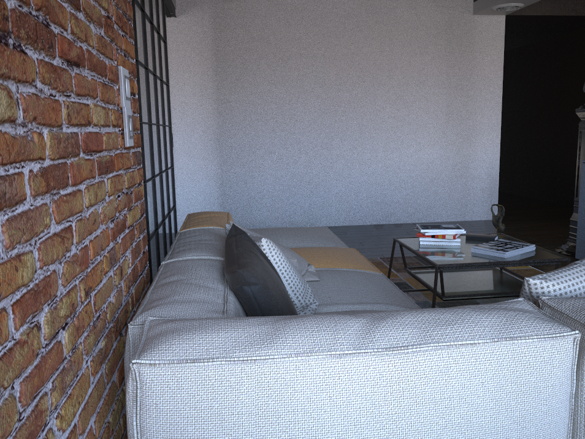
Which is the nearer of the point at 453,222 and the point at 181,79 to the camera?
the point at 181,79

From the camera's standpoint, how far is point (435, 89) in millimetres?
6366

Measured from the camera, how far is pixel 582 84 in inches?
287

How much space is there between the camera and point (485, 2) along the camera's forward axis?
235 inches

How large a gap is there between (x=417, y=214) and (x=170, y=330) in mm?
5640

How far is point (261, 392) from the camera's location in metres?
1.16

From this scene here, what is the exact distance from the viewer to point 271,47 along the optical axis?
6083mm

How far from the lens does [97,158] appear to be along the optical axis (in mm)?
1434

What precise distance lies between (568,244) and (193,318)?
440cm

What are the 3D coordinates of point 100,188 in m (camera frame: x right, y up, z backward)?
(-0.51, 0.08, -1.44)

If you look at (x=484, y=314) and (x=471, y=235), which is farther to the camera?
(x=471, y=235)

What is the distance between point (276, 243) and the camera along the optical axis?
2.56 meters

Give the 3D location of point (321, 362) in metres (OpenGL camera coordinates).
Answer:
(0.06, -0.31, -1.19)

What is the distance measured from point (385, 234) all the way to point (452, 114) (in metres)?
1.75

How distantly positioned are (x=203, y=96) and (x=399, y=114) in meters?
2.27

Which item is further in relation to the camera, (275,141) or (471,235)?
(275,141)

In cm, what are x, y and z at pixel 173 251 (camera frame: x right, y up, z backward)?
(-50, -13, -229)

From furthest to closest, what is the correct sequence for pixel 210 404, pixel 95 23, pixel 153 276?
1. pixel 153 276
2. pixel 95 23
3. pixel 210 404

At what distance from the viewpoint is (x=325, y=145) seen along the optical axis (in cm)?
632

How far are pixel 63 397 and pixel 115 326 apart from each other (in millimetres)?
475

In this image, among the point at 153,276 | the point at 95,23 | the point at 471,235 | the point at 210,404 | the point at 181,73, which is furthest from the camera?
the point at 181,73

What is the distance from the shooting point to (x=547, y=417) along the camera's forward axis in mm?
1242

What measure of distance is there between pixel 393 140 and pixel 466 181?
104 centimetres
